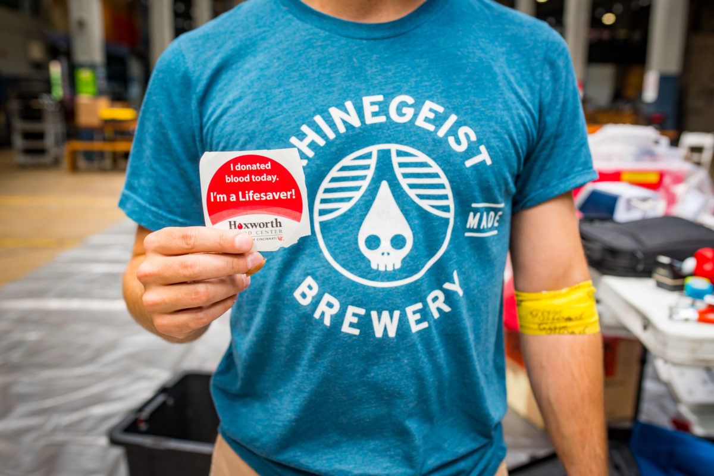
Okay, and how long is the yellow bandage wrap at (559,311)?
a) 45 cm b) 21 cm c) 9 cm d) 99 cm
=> c
